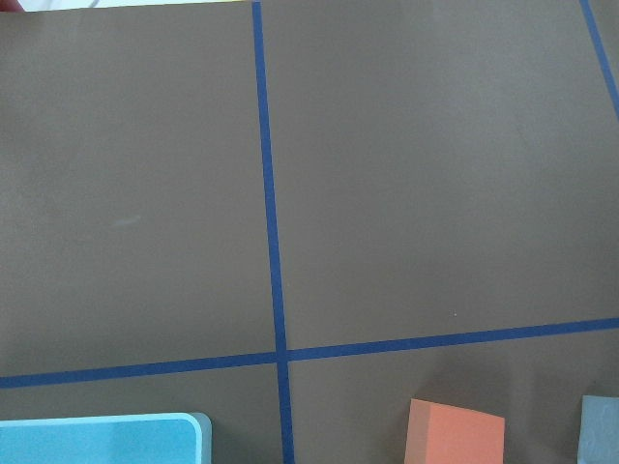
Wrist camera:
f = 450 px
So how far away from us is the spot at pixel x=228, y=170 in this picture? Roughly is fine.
46 centimetres
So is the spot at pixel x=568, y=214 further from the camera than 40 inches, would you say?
no
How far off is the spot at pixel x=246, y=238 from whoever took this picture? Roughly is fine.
45 centimetres
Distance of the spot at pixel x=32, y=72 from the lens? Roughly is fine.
48 centimetres
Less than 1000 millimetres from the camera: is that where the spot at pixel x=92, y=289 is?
yes
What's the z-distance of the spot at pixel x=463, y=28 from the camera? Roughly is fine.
53 centimetres
